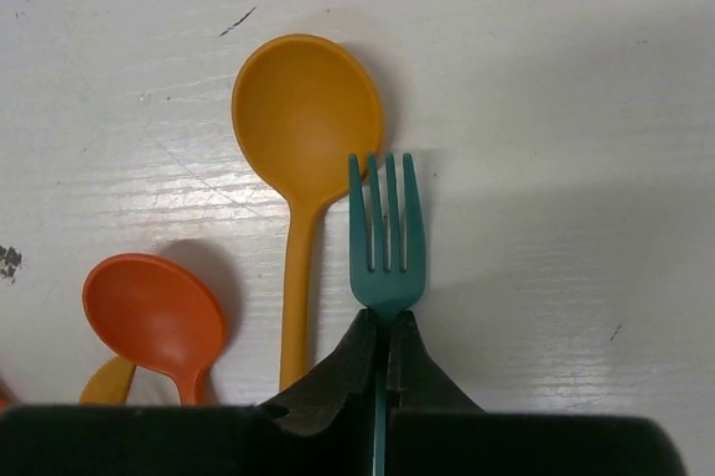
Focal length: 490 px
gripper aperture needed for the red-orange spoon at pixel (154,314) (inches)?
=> 1.7 in
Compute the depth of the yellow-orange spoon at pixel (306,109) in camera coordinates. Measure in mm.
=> 130 mm
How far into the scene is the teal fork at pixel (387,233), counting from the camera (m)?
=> 0.143 m
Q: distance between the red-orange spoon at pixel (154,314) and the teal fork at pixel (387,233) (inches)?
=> 2.9 in
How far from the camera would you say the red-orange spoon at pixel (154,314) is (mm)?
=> 146 mm
